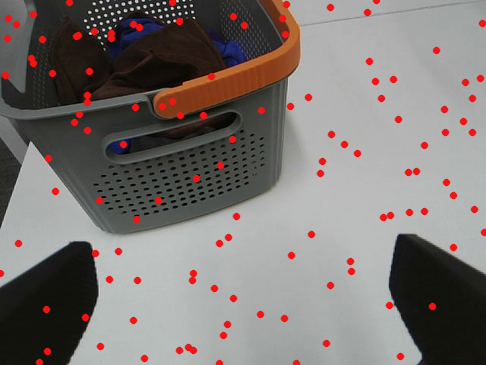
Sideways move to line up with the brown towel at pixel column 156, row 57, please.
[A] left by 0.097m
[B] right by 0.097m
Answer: A
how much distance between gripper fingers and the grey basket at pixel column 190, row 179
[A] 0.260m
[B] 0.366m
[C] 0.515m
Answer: A
